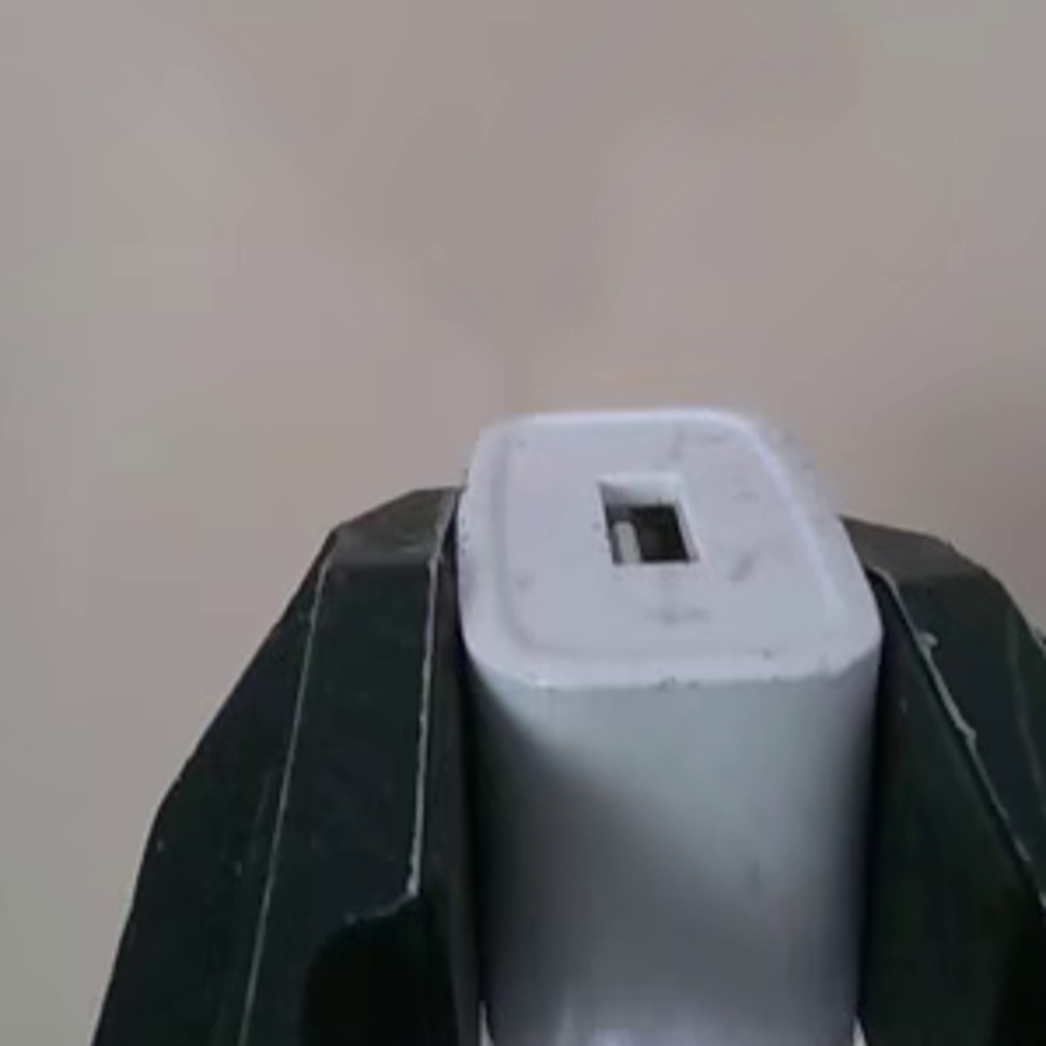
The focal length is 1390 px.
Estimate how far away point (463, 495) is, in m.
0.091
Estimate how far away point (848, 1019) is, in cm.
7.8
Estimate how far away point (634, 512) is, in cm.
8.8
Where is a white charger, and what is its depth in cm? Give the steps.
Location: (659, 690)
Opposite edges: (483, 806), (868, 800)
Apparent span = sqrt((868 - 483)^2 + (806 - 800)^2) = 385 px
Actual span ≈ 2.1 cm
Distance from the camera = focal length * actual span / apparent span = 1390 * 2.1 / 385 = 7.6 cm
